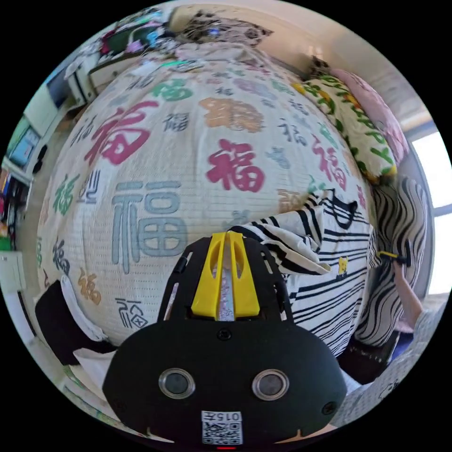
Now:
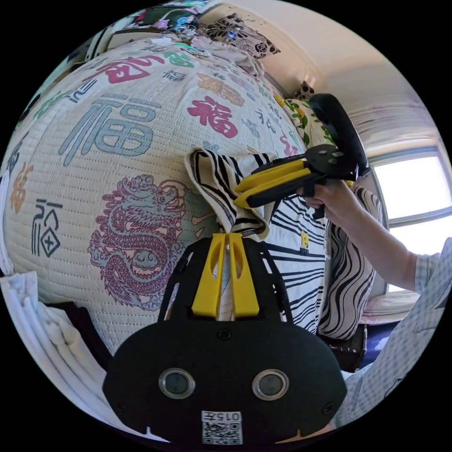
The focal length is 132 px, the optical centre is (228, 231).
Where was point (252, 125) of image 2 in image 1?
[279, 154]
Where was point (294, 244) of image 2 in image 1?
[331, 275]
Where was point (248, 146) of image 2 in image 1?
[279, 189]
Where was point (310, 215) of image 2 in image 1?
[351, 232]
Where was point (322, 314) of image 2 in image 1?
[361, 320]
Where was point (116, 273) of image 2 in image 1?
hidden
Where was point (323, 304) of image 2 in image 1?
[362, 312]
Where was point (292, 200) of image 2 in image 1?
[331, 229]
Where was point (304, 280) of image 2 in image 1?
[339, 302]
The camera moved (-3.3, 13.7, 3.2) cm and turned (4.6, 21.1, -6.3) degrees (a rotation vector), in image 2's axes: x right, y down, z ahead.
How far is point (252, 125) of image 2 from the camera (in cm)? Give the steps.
In image 1: (279, 154)
Lens distortion: too large to triangulate
Depth by eye ≈ 30.2 cm
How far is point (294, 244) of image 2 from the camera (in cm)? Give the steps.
In image 1: (331, 275)
Lens distortion: too large to triangulate
Depth by eye ≈ 33.3 cm
